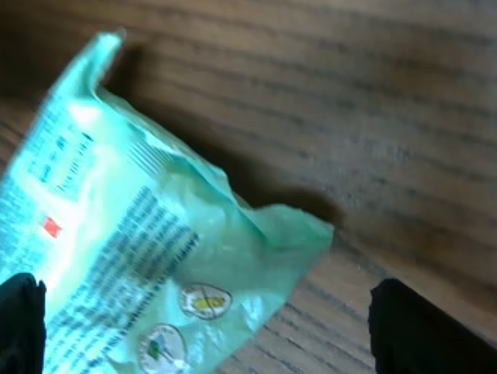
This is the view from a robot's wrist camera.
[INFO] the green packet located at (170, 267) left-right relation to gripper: left
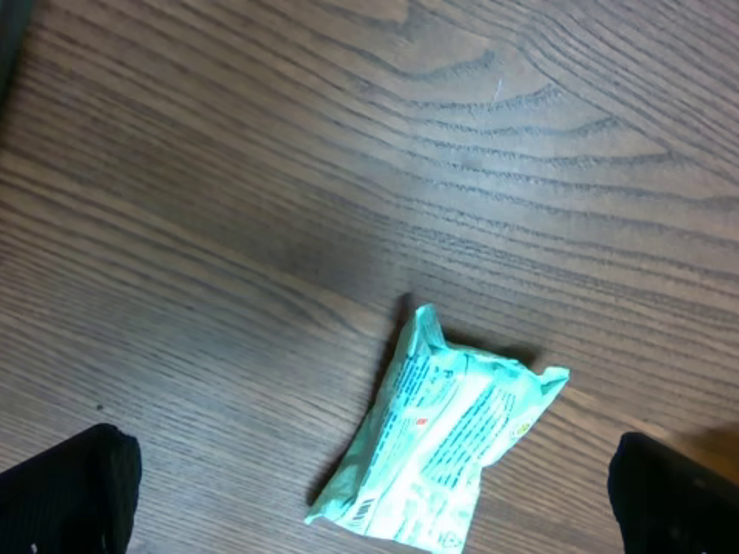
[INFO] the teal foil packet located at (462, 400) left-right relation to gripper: right
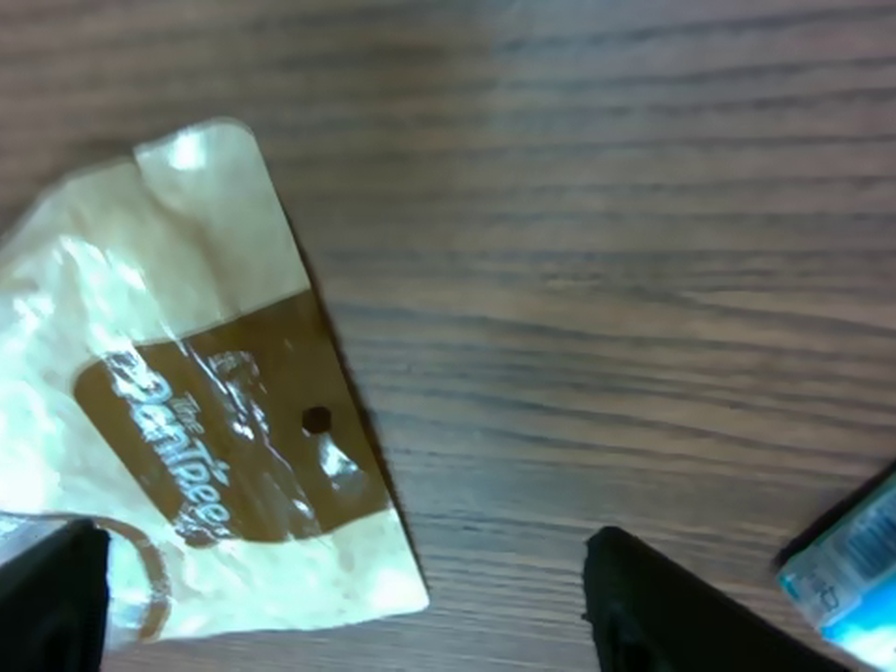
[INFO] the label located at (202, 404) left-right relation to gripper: left
